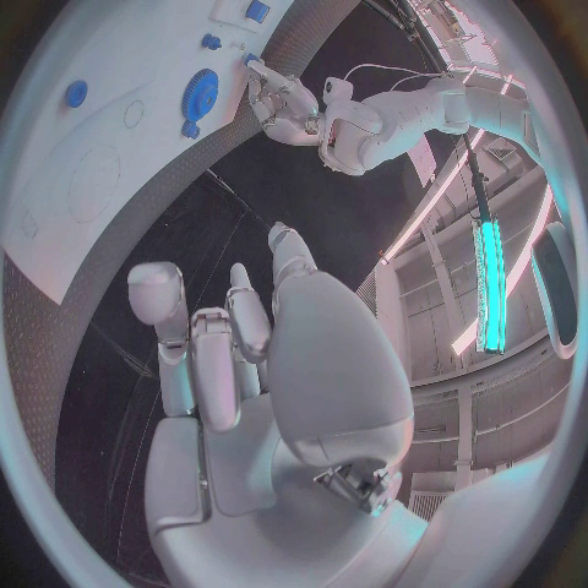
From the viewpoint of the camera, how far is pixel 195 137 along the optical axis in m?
0.169

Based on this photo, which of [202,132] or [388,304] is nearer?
[202,132]

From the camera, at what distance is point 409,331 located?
2.384 metres

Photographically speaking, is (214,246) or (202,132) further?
(214,246)

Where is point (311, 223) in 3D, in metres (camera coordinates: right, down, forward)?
(0.145, -0.354, 1.003)

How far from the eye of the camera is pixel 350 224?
40.11 inches

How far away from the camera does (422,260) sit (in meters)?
2.372

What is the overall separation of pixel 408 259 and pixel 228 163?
3.005 m

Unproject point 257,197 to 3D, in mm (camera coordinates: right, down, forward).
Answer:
(-182, -450, 899)

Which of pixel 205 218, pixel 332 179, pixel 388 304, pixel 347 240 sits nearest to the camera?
pixel 205 218

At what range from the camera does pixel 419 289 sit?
93.65 inches

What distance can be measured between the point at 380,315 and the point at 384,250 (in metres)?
1.051

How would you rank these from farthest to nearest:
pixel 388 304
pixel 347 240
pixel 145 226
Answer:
pixel 388 304
pixel 347 240
pixel 145 226

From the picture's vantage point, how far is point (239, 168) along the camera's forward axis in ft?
2.640

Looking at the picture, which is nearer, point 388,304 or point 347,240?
point 347,240

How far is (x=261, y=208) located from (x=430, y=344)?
2.913 m

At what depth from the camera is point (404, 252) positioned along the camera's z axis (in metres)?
2.551

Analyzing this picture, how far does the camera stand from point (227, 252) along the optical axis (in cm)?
78.3

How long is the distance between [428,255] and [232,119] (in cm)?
330.7

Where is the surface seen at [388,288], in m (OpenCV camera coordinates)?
(1.565, -0.063, 2.307)

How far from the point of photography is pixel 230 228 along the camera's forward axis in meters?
0.809

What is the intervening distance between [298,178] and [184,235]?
65.4cm

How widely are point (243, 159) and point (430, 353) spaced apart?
3.123m
